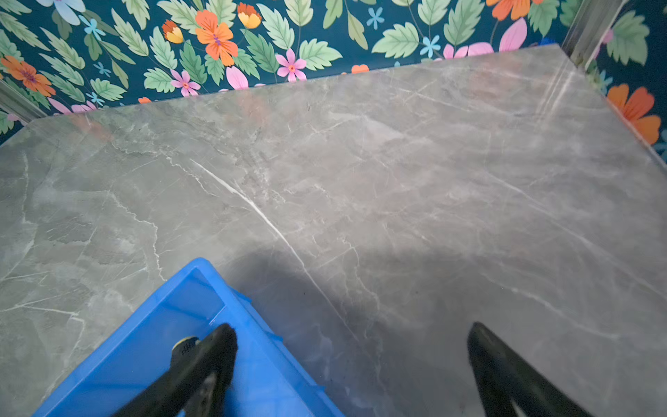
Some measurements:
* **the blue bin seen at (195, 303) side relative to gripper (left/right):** Left
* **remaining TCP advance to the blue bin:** 7.1 centimeters
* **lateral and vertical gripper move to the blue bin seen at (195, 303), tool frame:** 12.0 centimeters left and 6.4 centimeters down
